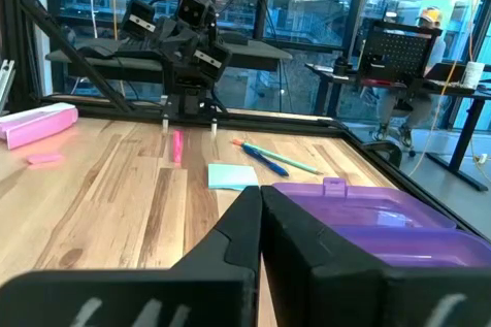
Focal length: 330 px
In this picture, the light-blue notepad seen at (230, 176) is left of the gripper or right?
left
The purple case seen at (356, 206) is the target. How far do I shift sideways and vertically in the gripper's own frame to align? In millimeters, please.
right: 175, then down: 209
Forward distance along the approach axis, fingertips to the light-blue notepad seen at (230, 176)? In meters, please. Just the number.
0.376
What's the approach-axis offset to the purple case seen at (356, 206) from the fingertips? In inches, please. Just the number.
13.1
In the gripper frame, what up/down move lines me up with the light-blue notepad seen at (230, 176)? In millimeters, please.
down: 181
